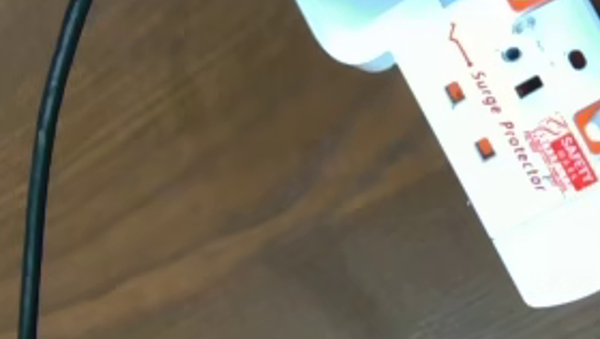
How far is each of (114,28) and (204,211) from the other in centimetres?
9.3

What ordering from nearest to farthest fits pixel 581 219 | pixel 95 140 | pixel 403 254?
pixel 581 219 < pixel 403 254 < pixel 95 140

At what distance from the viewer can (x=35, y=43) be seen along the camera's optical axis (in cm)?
34.3

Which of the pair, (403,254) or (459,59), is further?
(403,254)

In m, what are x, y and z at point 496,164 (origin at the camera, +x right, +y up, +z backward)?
(0.067, 0.001, -0.237)

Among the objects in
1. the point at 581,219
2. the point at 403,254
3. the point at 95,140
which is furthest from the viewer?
the point at 95,140

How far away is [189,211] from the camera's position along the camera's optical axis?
0.31m

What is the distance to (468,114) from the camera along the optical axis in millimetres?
240

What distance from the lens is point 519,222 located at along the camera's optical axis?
0.24m

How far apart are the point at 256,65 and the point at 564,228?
0.14 metres

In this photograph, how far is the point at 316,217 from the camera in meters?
0.29

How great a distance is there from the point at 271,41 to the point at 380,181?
0.07m

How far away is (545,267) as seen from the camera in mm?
234

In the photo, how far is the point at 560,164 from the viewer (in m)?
0.23

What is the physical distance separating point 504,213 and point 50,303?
0.743ft

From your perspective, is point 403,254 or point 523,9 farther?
point 403,254

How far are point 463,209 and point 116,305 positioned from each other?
0.17m

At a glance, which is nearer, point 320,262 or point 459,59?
point 459,59

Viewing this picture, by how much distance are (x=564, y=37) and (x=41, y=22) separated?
23.7cm

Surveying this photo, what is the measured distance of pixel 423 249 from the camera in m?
0.27

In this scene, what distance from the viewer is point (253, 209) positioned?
0.30 metres

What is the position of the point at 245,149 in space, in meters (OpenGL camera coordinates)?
(-0.023, 0.008, -0.301)

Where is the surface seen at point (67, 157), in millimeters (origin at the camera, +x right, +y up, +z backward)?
(-111, 5, -337)
